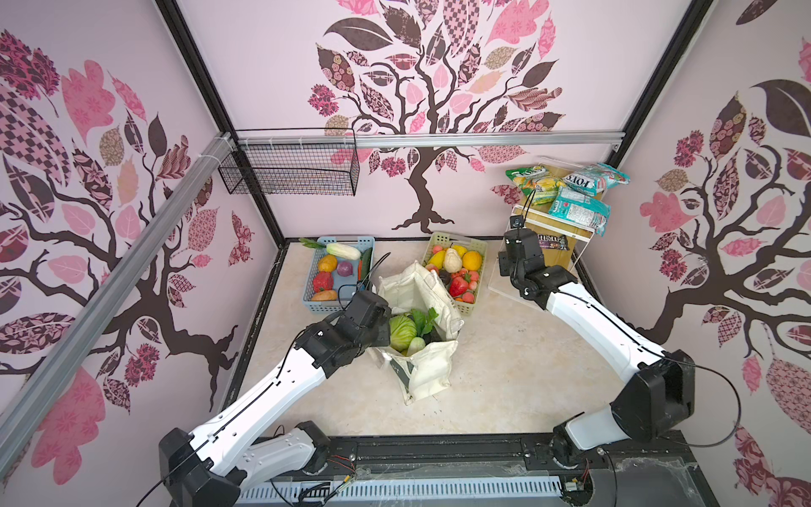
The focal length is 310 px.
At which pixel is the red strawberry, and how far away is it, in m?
(458, 286), 1.037 m
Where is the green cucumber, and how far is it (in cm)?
(366, 260), 107.0 cm
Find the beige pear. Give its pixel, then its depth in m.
(453, 264), 1.051 m
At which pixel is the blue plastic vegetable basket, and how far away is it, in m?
(338, 269), 1.094 m
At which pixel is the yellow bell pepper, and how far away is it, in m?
(328, 263), 1.082 m
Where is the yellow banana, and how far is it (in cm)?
(437, 259), 109.6 cm
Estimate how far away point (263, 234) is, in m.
1.17
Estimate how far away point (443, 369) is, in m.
0.77
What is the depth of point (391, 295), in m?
0.90
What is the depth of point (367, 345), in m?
0.59
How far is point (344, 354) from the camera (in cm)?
50.6
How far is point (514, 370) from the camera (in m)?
0.90
